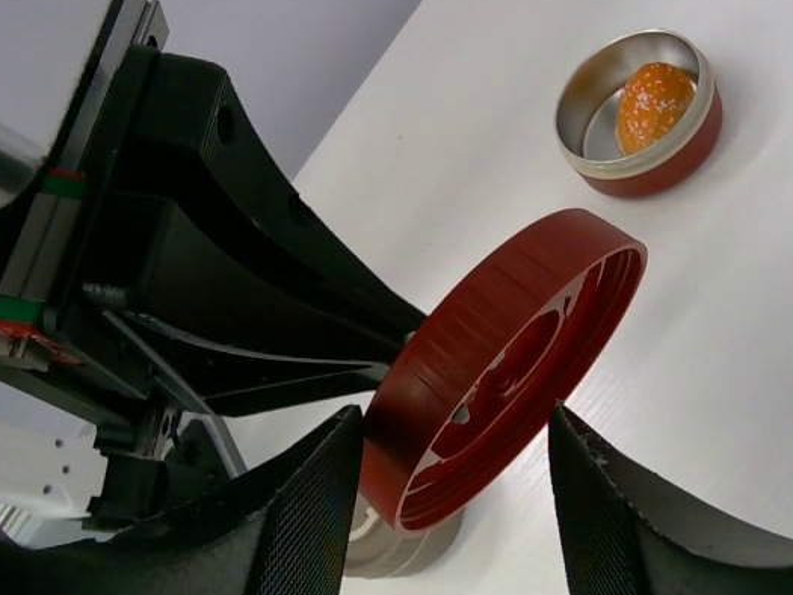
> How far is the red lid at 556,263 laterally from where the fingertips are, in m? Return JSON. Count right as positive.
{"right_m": 0.025}
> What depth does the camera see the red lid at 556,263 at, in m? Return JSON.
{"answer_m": 0.141}
